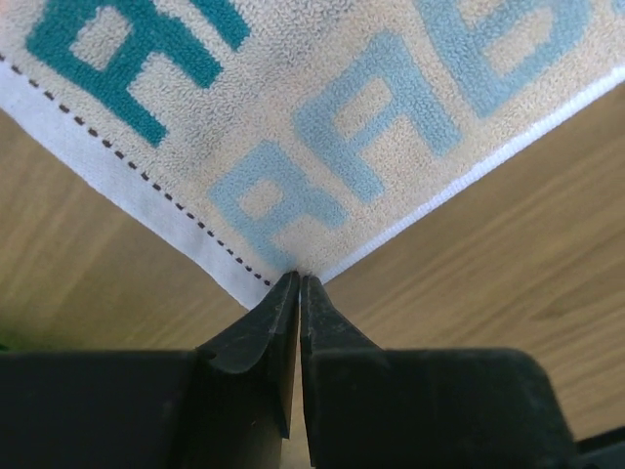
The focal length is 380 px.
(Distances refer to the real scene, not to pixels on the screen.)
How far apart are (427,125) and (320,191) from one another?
39 millimetres

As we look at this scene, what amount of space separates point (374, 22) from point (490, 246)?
0.086 metres

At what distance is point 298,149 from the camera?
11.9 cm

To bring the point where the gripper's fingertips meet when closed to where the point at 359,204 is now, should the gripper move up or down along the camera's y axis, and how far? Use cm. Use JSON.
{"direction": "up", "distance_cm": 2.8}

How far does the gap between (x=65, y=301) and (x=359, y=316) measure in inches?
4.87

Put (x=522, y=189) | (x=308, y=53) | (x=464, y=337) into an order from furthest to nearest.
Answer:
1. (x=464, y=337)
2. (x=522, y=189)
3. (x=308, y=53)

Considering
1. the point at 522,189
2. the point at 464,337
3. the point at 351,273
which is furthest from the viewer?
the point at 464,337

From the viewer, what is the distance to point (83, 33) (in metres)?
0.101

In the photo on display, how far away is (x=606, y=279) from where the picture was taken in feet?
0.480

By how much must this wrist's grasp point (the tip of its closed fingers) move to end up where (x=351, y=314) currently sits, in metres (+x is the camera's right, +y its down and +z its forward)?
(0.021, 0.015, 0.010)

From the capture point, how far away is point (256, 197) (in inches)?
5.09

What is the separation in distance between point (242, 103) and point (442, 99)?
5.8 centimetres

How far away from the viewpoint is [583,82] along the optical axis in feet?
0.346

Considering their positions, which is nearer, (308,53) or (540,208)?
(308,53)

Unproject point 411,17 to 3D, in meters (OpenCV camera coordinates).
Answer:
(0.025, -0.057, 0.096)

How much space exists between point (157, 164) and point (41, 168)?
0.039m

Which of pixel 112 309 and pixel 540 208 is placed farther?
pixel 112 309

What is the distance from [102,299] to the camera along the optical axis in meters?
0.158

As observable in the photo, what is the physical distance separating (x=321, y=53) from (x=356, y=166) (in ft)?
0.115

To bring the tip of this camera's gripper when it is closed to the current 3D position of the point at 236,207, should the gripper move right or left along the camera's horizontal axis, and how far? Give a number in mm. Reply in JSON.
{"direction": "left", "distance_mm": 21}

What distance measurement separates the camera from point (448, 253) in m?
0.140

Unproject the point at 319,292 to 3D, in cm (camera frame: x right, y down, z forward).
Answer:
(0.1, 1.6, 11.9)

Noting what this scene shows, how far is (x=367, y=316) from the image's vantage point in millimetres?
160

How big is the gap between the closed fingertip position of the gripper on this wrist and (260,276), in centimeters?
1.6

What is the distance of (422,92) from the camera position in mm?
108

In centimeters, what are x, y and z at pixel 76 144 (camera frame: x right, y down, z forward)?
(-7.5, -3.0, 11.9)
